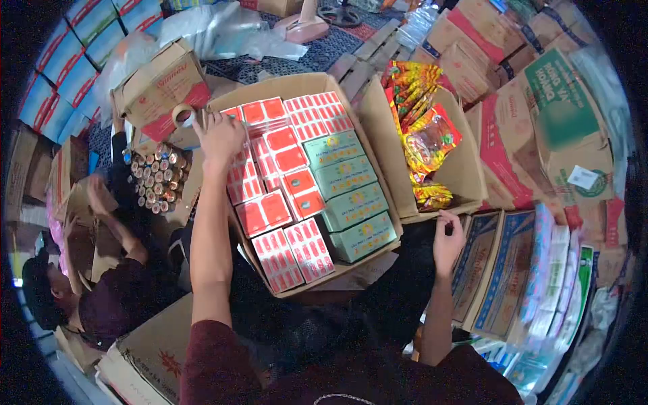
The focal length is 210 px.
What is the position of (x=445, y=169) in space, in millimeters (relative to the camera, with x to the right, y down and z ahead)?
(437, -121, 653)

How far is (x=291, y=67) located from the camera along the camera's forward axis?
3.321ft

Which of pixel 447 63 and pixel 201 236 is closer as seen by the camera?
pixel 201 236

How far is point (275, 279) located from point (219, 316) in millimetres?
178

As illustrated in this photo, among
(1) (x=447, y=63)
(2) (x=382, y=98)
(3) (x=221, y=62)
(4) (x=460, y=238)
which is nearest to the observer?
(4) (x=460, y=238)

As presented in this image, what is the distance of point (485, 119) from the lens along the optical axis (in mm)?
567

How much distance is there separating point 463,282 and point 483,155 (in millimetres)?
501

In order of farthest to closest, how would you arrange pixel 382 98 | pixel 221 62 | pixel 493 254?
pixel 221 62 → pixel 493 254 → pixel 382 98

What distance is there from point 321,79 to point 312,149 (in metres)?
0.220

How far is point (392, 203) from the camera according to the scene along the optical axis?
0.491m

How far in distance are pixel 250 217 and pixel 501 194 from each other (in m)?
0.866

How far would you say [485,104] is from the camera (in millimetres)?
587

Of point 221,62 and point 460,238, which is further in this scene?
point 221,62

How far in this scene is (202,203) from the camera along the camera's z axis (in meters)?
0.301

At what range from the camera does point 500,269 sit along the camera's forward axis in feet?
1.812

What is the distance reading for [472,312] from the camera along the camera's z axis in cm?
55.9

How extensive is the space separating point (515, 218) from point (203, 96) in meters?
1.337

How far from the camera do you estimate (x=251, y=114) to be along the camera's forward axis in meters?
0.471

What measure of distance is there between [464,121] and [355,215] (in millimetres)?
497

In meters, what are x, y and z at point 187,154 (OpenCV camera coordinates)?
(-0.607, -0.218, 0.759)

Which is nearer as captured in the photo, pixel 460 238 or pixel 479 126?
pixel 460 238

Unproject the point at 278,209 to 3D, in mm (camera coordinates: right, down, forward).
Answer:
(-100, 14, 448)

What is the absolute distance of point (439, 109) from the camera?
0.527 meters
